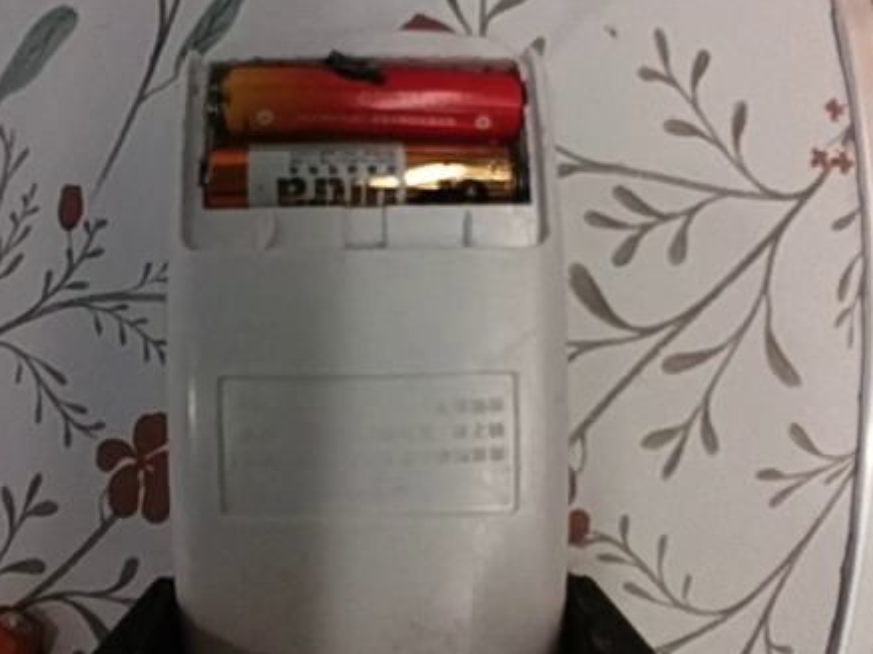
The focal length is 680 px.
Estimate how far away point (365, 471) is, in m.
0.082
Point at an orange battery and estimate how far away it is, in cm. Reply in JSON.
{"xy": [14, 633], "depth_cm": 9.7}
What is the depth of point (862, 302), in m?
0.096
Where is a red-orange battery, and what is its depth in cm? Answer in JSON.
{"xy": [260, 100], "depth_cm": 9.2}
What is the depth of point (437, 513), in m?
0.081
